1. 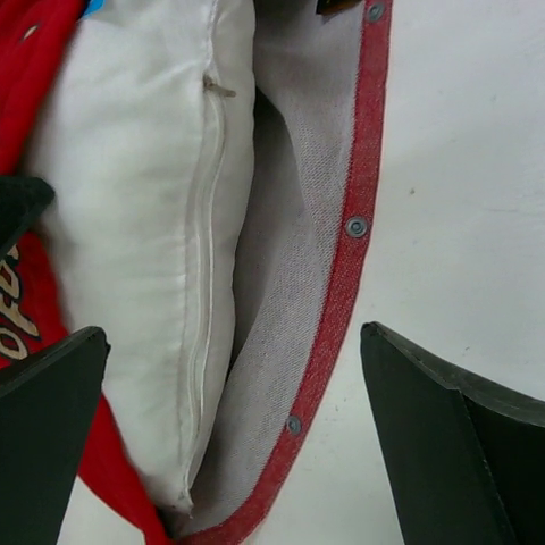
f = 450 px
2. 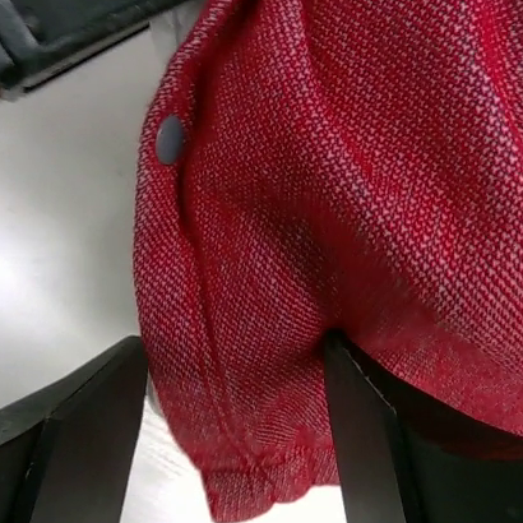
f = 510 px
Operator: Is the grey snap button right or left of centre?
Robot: left
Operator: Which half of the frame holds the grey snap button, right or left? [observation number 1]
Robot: right
